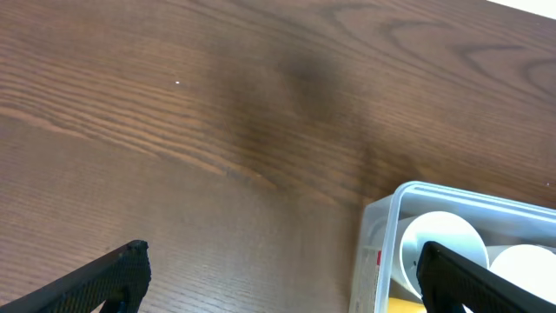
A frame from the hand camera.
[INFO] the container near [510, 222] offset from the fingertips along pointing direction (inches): 5
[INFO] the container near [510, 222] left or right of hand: right
